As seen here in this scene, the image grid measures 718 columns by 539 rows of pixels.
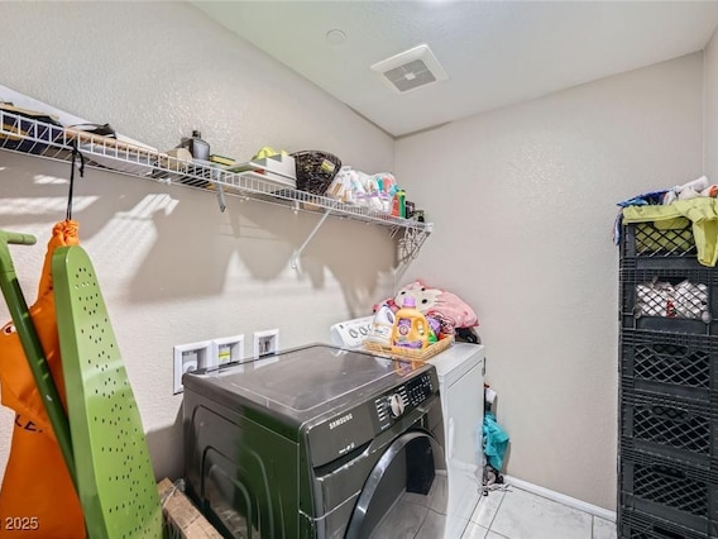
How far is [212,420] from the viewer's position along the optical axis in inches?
41.6

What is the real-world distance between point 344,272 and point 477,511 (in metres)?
1.61

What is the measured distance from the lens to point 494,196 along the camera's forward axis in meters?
2.18

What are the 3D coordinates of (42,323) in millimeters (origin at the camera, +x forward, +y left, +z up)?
(729, 669, -114)

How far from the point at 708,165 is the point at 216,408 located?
238 cm

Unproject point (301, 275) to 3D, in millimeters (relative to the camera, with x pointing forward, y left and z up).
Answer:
(1840, 313, -31)

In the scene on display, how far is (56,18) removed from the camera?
1058 mm

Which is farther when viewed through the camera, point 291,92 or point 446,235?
point 446,235

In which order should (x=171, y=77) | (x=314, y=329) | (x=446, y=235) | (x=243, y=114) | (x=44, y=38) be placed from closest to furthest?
(x=44, y=38) < (x=171, y=77) < (x=243, y=114) < (x=314, y=329) < (x=446, y=235)

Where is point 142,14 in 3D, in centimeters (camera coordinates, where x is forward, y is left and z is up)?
(124, 79, 93)

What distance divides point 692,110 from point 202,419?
2.61 meters

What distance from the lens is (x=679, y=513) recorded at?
4.66 feet

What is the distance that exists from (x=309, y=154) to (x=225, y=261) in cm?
59

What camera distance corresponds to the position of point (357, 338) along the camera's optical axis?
6.40ft

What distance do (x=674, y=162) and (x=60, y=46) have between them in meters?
2.65

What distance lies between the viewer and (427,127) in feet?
8.10

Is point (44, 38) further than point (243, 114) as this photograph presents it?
No

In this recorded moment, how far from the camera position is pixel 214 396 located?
1.06 meters

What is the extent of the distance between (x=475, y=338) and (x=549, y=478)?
930mm

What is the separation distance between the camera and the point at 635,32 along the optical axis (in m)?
1.47

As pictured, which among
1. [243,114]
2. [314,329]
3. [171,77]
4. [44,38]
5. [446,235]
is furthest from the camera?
[446,235]

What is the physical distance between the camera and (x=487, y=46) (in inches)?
62.4
